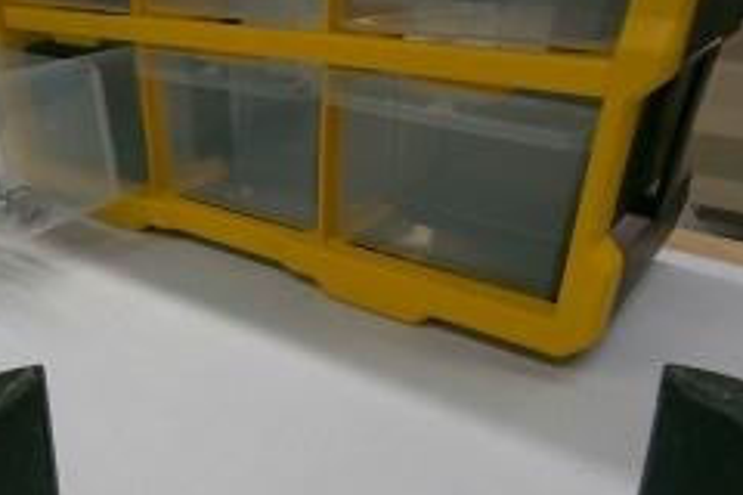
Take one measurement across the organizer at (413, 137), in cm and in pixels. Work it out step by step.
Actual size ≈ 31.3 cm
Edge pixels: (4, 170), (682, 170)
Size in the image = 682 - 4 = 678 px
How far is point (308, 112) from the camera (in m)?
0.312
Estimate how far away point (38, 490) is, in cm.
9.1
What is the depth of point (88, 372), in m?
0.282
